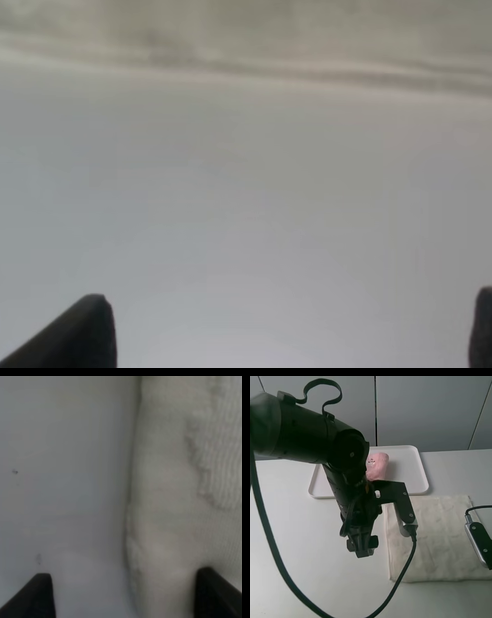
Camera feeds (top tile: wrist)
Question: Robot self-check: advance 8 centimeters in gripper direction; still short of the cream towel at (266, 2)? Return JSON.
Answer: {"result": false}

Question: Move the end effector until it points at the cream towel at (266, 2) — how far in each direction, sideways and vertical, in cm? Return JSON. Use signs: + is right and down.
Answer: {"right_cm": -0.4, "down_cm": -6.0}

